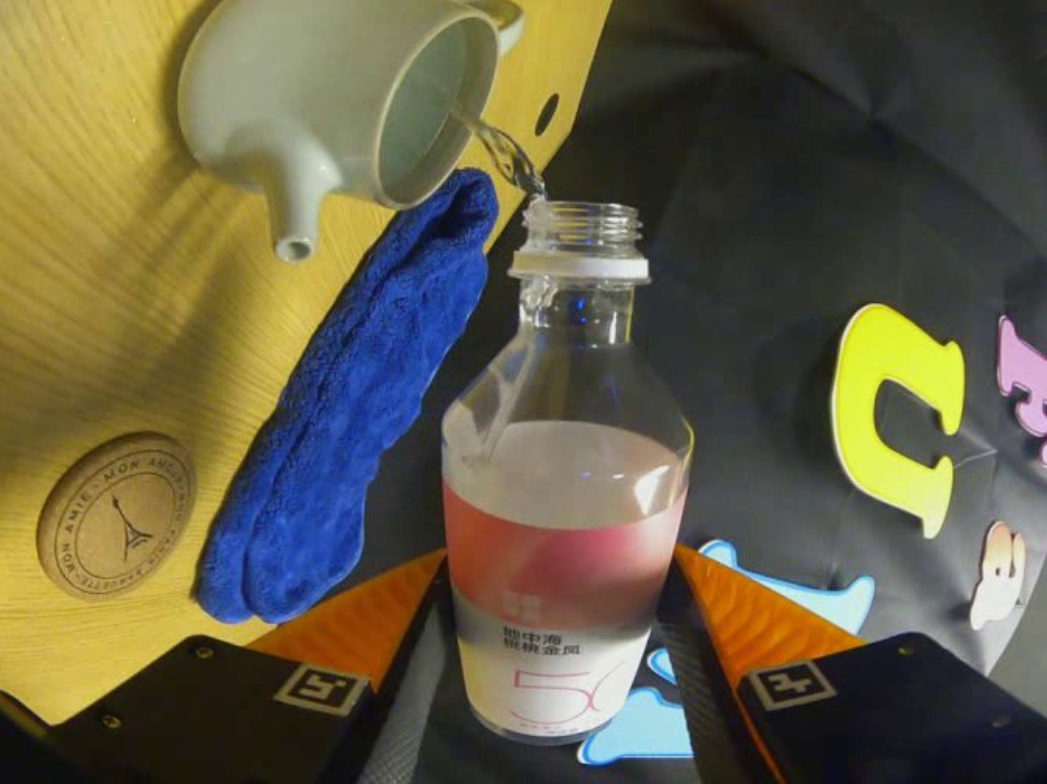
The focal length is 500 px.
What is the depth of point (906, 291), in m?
0.487
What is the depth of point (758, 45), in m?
0.506
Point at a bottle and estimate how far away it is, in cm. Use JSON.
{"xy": [567, 437], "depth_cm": 8.7}
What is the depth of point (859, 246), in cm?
50.0
